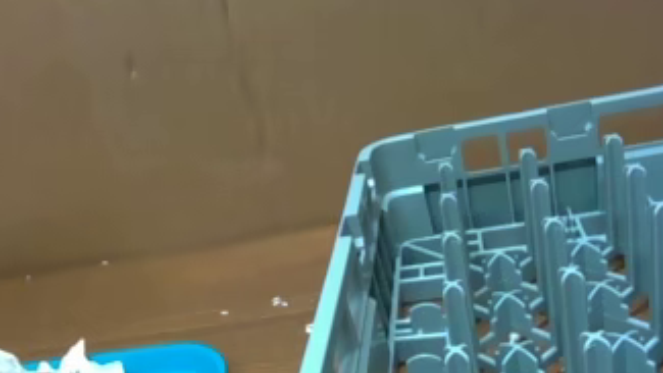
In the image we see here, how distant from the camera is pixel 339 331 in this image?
0.30 meters

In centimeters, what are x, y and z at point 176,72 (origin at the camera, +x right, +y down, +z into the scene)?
(-14.3, -10.4, 61.0)

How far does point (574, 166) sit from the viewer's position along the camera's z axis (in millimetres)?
498

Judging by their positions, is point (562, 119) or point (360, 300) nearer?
point (360, 300)

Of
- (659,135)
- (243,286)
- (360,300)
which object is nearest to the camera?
(360,300)

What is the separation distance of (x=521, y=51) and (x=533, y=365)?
307 millimetres

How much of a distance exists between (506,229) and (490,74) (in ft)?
0.48

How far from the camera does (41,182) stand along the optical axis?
67.1 cm

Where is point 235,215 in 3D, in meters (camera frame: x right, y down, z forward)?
(-0.097, 0.029, 0.661)

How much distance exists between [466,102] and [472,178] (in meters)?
0.11

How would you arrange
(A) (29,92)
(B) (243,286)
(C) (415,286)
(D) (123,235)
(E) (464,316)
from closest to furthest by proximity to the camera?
(E) (464,316), (C) (415,286), (B) (243,286), (A) (29,92), (D) (123,235)

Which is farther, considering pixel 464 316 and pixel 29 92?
pixel 29 92

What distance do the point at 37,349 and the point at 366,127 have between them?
350 millimetres

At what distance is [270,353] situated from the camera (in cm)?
46.1

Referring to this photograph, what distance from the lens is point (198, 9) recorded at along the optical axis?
0.58 metres

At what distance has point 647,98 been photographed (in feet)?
1.55

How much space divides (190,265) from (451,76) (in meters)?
0.30

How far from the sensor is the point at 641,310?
16.57 inches

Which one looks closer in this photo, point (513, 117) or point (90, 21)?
point (513, 117)

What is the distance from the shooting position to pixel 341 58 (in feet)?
1.94

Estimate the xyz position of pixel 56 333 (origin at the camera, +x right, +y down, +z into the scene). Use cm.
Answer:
(-24.6, 13.1, 56.7)

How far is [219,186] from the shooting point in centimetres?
65.1

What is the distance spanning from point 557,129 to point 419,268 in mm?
140
